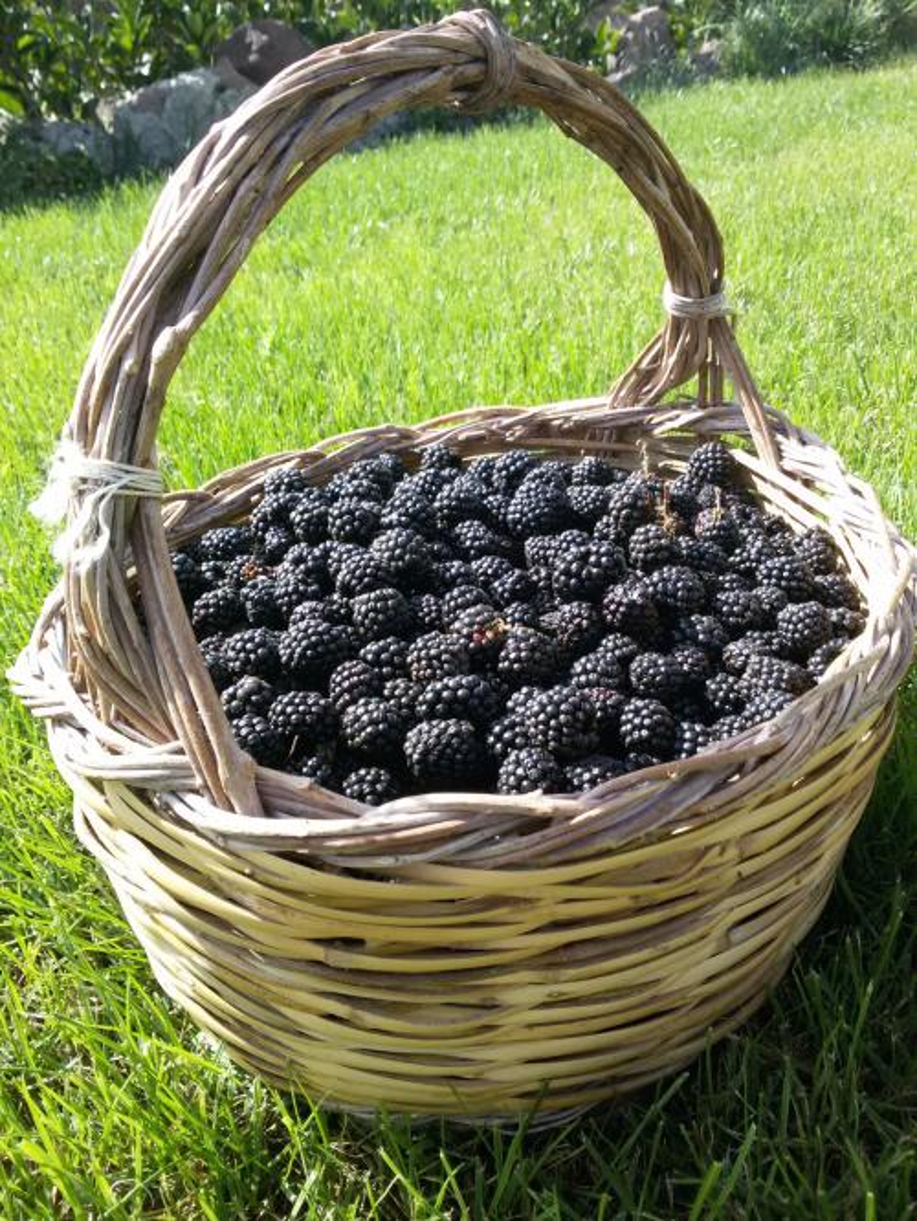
[request] Please estimate the real-world length of the pile of blackberries, taking its longest visible dimension. Round it. Tell me briefly.
[reply] 0.23 metres.
[request] The string knot on basket at 94,501 from the rock at 259,50, distance? Round it. Tell me briefly.
[reply] About 2.47 metres apart.
